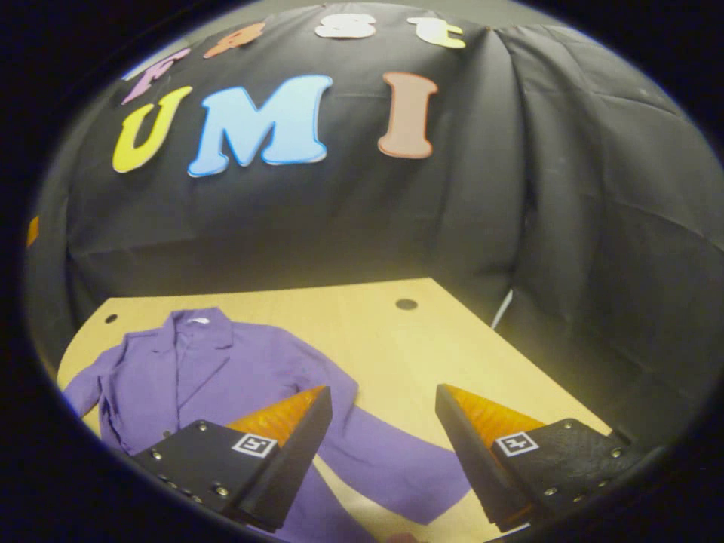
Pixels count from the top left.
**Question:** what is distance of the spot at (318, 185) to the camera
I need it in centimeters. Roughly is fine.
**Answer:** 54 centimeters.

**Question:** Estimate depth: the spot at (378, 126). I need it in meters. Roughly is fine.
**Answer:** 0.50 meters.

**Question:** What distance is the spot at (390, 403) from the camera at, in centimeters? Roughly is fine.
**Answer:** 29 centimeters.

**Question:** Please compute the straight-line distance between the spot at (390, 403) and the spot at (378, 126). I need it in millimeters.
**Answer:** 654 millimeters.

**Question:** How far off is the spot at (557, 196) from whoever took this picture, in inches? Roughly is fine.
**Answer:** 17 inches.

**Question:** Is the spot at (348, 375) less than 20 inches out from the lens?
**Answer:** Yes.

